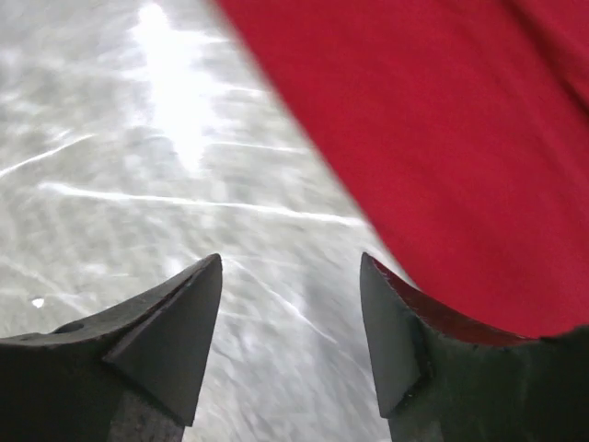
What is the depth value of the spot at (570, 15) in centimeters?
20.8 cm
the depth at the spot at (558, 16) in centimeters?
20.8 cm
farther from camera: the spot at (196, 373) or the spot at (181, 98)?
The spot at (181, 98)
